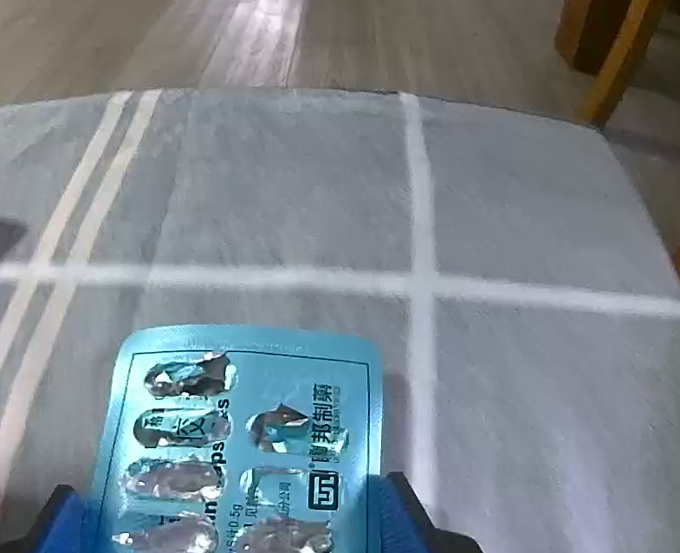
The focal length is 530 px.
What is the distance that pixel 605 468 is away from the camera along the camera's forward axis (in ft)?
0.446

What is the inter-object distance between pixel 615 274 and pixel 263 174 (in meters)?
0.137

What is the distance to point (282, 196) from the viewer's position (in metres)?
0.191

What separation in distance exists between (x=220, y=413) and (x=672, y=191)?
2.443ft

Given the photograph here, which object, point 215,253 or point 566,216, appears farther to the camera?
point 566,216

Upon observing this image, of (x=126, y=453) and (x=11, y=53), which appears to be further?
(x=11, y=53)

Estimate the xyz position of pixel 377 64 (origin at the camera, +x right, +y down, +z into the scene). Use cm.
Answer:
(6.3, -30.4, 72.7)

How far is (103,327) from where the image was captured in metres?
0.151

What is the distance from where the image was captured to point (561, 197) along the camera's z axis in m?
0.206

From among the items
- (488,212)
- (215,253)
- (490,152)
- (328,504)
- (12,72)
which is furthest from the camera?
(12,72)

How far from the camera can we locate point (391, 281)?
171mm

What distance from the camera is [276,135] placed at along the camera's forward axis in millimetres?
213

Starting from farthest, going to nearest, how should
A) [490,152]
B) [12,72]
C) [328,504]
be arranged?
[12,72] > [490,152] > [328,504]

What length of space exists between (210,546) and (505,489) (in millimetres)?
79

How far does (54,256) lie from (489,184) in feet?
0.543

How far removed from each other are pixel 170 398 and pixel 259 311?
0.151ft

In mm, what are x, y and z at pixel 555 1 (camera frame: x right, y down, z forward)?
(524, -643, 1053)

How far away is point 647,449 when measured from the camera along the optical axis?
0.140m

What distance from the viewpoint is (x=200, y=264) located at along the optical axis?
0.554 ft

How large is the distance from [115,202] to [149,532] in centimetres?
12.8

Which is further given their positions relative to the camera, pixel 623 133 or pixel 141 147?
pixel 623 133

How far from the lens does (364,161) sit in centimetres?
20.6

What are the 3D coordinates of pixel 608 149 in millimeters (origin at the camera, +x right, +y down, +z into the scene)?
(134, -66, 236)
